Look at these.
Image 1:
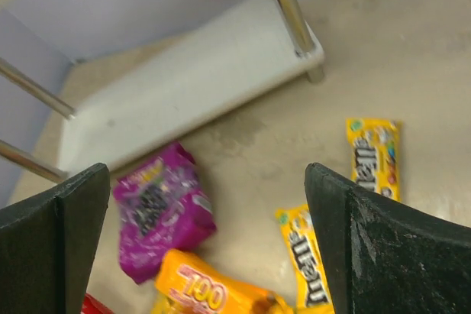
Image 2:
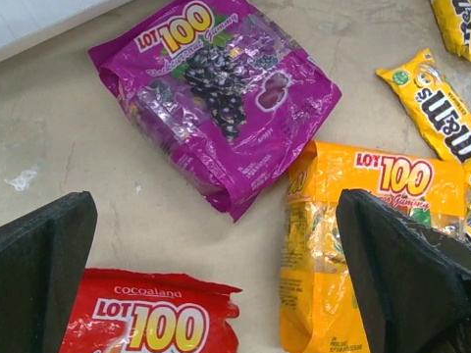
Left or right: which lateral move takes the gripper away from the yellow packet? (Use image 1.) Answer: Left.
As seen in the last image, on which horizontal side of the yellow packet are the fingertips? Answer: Left.
